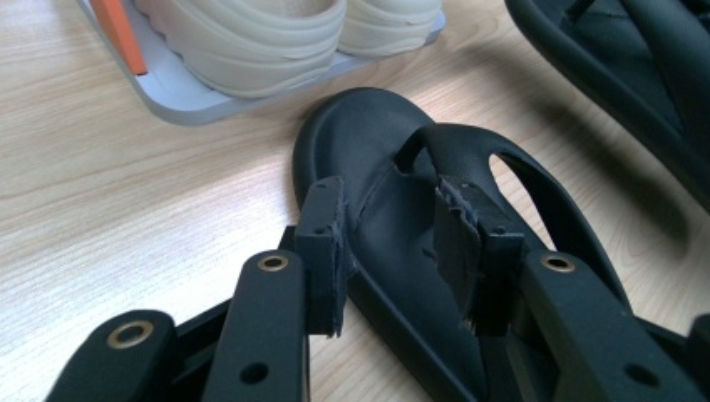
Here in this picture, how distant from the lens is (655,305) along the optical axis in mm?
251

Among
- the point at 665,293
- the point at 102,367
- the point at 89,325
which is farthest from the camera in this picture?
the point at 665,293

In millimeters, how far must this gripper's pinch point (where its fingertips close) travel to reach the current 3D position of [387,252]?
72

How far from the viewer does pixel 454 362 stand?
0.508ft

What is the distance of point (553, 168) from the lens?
280 mm

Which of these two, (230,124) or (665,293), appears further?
(665,293)

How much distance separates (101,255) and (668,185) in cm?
42.8

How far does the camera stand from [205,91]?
0.194 metres

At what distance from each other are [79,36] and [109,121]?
59 millimetres

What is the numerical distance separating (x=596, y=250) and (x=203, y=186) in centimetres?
19.9

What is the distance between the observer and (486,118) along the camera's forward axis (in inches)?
11.03

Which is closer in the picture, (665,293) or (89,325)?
(89,325)

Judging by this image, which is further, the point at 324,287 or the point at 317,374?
the point at 317,374

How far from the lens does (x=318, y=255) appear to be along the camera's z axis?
3.06 inches

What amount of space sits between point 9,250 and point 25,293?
20mm

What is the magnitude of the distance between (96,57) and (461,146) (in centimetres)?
19.7

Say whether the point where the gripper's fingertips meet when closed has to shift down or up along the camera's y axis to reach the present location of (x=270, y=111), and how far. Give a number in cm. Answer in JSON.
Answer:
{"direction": "up", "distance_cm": 5.5}

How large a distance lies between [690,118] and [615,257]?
101 millimetres

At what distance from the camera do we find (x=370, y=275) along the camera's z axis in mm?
164

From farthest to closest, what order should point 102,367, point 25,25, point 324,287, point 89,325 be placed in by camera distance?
1. point 25,25
2. point 89,325
3. point 324,287
4. point 102,367

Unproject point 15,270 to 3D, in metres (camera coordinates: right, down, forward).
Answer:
(-0.133, 0.027, 0.141)

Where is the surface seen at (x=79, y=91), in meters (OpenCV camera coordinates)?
(-0.139, -0.055, 0.182)

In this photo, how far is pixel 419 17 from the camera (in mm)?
222

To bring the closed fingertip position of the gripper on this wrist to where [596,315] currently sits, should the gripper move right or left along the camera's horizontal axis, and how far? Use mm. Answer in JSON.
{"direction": "right", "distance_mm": 29}

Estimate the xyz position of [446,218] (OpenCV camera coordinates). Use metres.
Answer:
(0.025, 0.005, 0.098)

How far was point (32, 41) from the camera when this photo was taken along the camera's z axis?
186mm

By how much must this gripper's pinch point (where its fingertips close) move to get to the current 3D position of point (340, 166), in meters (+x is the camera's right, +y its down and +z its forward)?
(-0.017, -0.020, 0.081)
